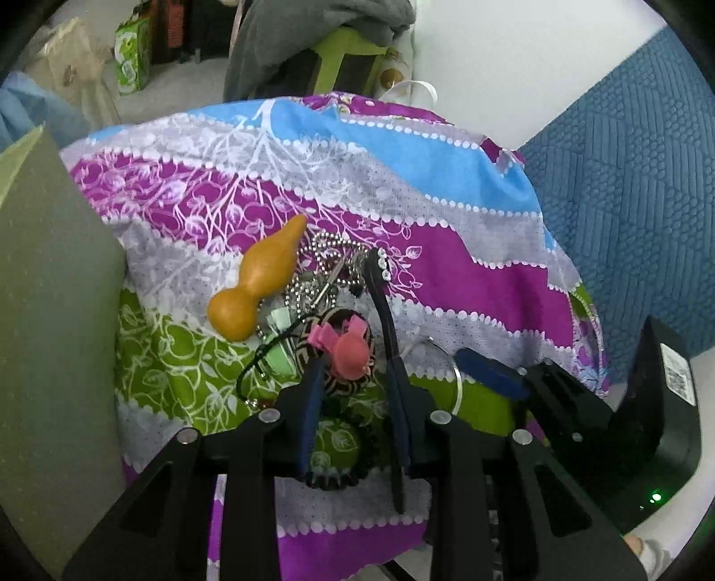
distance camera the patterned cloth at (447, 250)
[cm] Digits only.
19.5
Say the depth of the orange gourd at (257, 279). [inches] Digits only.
5.2
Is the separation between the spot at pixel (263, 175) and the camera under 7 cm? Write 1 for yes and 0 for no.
0
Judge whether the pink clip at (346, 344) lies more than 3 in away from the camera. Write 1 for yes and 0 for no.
1
